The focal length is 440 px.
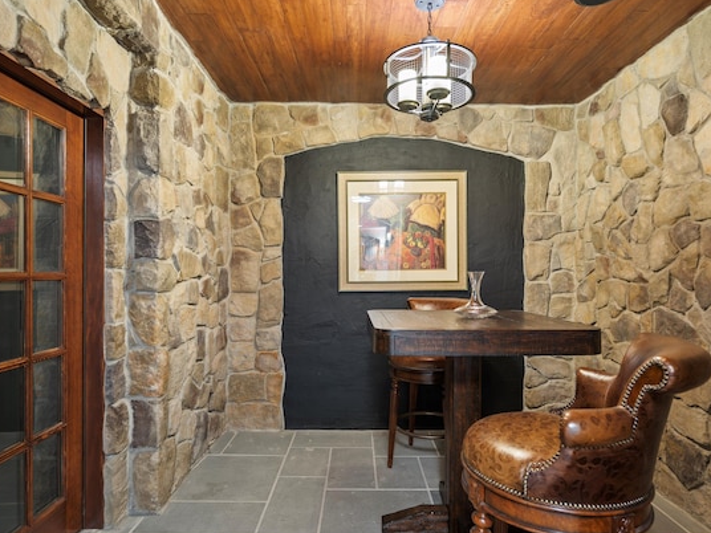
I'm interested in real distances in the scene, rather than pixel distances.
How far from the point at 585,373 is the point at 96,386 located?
194cm

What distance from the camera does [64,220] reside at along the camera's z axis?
1745mm

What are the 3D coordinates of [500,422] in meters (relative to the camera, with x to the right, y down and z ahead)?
(0.47, 0.50, 1.40)

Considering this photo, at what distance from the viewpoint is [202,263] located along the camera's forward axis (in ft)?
8.44

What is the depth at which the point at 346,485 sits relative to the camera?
7.43 ft

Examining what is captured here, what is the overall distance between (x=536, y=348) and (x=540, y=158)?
2057mm

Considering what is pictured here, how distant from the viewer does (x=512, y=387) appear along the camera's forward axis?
3120 millimetres

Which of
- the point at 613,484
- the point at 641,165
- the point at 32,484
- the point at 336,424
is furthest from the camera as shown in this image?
the point at 336,424

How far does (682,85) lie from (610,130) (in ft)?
2.04

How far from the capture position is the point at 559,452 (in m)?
1.11

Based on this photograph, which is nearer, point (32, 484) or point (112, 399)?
point (32, 484)

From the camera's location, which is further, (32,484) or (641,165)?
(641,165)

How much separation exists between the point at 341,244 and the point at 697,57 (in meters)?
2.17

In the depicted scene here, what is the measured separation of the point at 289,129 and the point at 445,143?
112 centimetres

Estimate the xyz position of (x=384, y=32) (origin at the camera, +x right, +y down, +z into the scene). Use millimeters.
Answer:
(145, -1175, 2195)

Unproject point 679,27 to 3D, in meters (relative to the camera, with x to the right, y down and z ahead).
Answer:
(1.58, -1.17, 2.11)

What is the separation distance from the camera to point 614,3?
6.29ft

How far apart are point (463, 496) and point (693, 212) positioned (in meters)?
1.68

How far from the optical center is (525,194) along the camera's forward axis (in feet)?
10.3

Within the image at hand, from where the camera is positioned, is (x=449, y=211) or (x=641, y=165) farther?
(x=449, y=211)

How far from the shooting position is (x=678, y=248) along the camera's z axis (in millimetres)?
2124

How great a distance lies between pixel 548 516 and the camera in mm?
1115

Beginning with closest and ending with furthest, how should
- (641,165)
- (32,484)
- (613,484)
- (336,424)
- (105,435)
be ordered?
1. (613,484)
2. (32,484)
3. (105,435)
4. (641,165)
5. (336,424)
